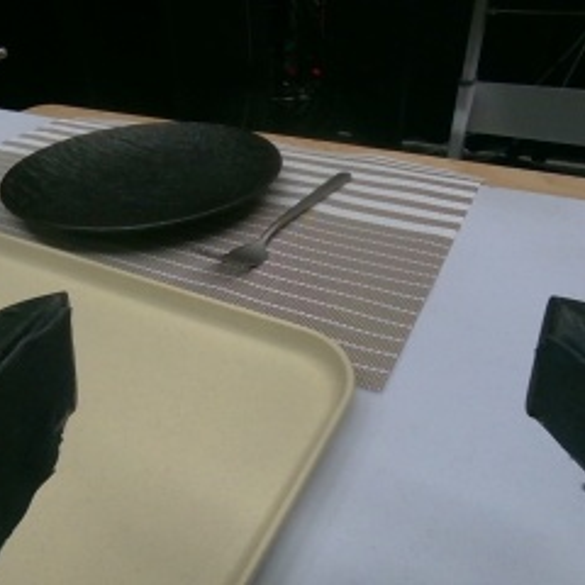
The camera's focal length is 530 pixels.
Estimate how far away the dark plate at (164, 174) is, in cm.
37.8
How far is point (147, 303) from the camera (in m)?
0.28
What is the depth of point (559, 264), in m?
0.31
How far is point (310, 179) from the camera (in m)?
0.42
